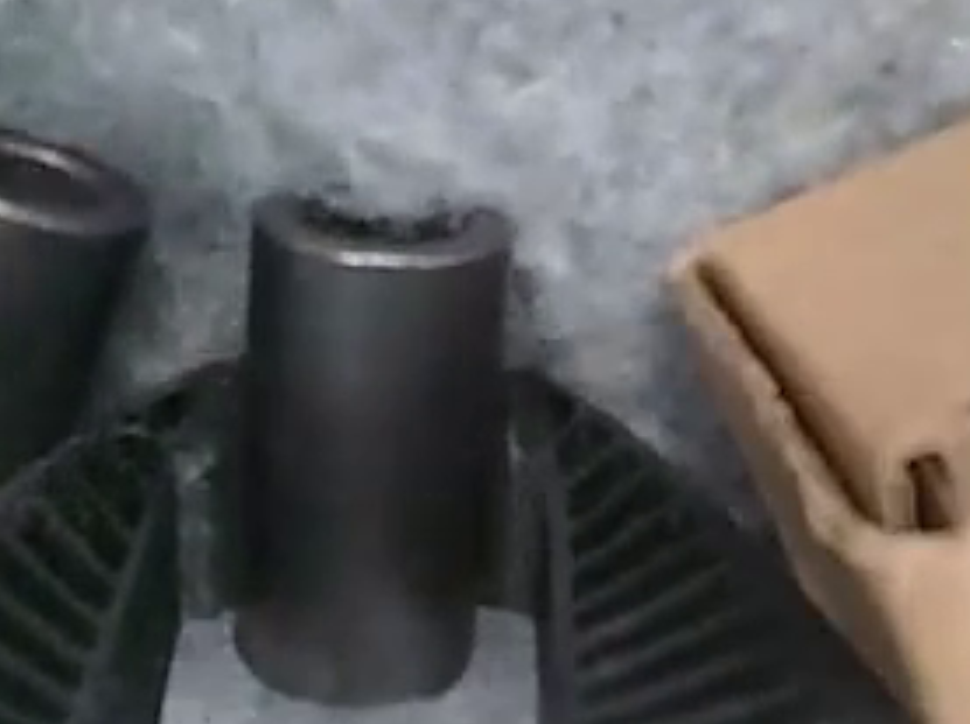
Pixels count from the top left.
Q: How much jaw opening does the sleeve require?
A: about 0.8 in
Q: Work out how long the sleeve is.
A: about 1.5 in
